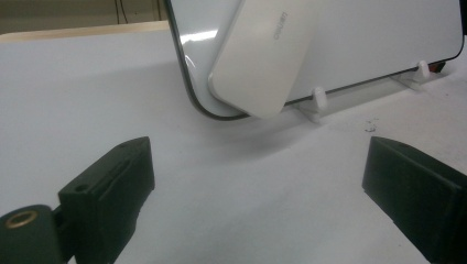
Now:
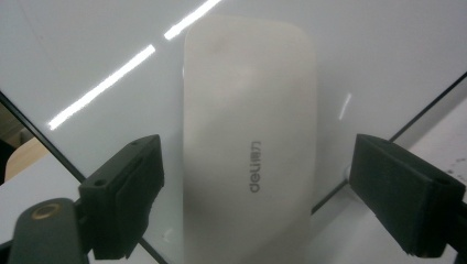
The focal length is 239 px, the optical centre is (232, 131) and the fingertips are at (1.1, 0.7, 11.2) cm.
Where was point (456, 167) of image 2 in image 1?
[373, 122]
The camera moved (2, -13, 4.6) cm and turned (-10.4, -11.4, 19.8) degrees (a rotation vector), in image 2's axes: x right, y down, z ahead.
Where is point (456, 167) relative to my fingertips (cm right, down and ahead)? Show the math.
Same point in image 1: (373, 122)
Lens distortion: small
Corrected for the turn = (373, 122) rotated by (10.4, 11.4, -19.8) degrees = (432, 6)
Parallax in y = 6 − 167 = -161 px
Pixels from centre = 6 − 131 = -125 px
Depth = (focal length × move down − pixels from centre × move ahead) / parallax = (239 × (-13) − (-125) × 4.6) / (-161) = (-3107 − (-575)) / (-161) = -2532 / (-161) = 15.7 cm
Right of the camera ≈ 14.9 cm
Down from the camera ≈ 2.4 cm
From the fingertips = (right, down, depth) − fingertips = (14.9, 2.4, 15.7) − (1.1, 0.7, 11.2) = (13.8, 1.7, 4.5) cm
Between the fingers? no
